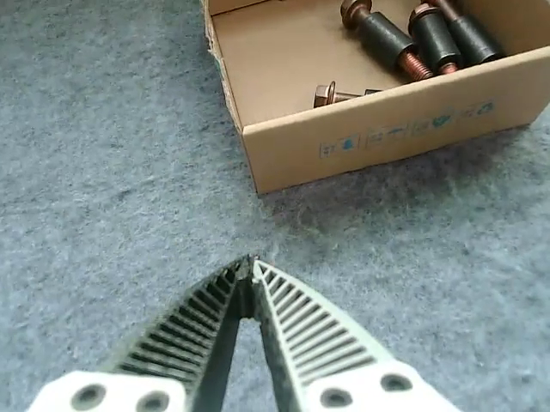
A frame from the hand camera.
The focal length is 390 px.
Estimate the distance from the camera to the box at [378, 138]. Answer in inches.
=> 7.0 in
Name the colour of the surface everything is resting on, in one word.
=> Grey
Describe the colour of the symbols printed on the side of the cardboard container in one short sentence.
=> The printed symbols are blue.
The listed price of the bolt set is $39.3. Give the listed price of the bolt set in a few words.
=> It is $39.3.
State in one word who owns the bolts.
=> Unknown
